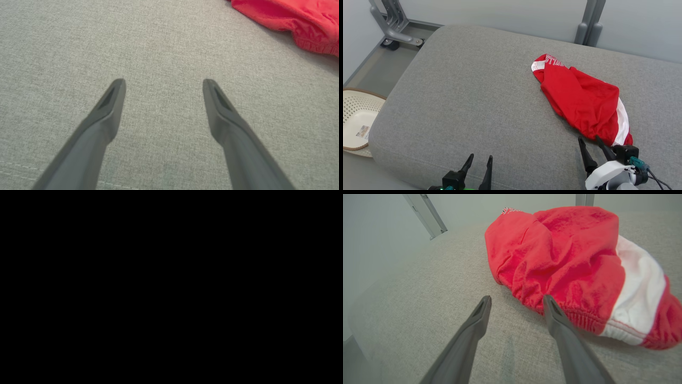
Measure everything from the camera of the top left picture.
[INFO] extra depth of the garment seen at [295, 13] over the spot at pixel [82, 177] (inches): 7
[INFO] extra depth of the spot at pixel [17, 57] over the spot at pixel [50, 188] (inches): 5
[INFO] the spot at pixel [298, 26] z-depth (inches): 10
[INFO] distance from camera to the spot at pixel [284, 57] (inches): 10
[INFO] which nearer the spot at pixel [123, 46] or the spot at pixel [298, 65]: spot at pixel [123, 46]
